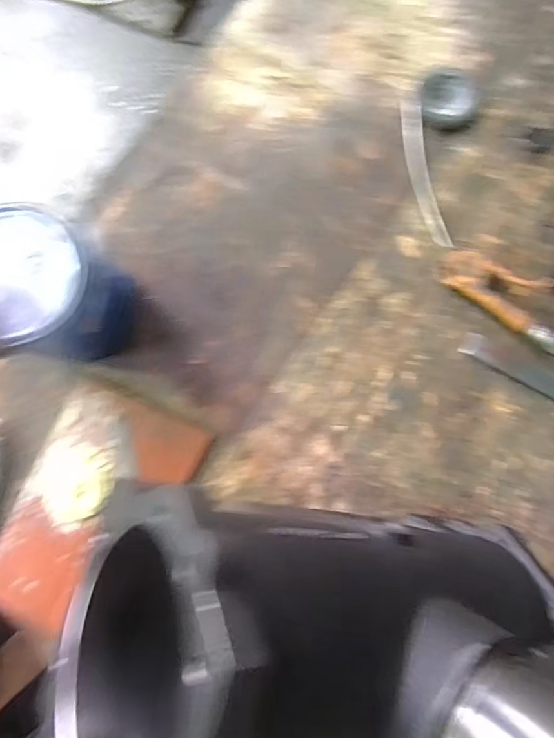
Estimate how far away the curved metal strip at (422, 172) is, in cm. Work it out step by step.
Edges: (405, 98), (439, 247)
Actual span: about 19.9 cm
Span in the image = sqrt((439 - 405)^2 + (247 - 98)^2) = 153 px
Focal length: about 490 px
Depth = focal length * actual span / span in the image = 490 * 19.9 / 153 = 63.7 cm
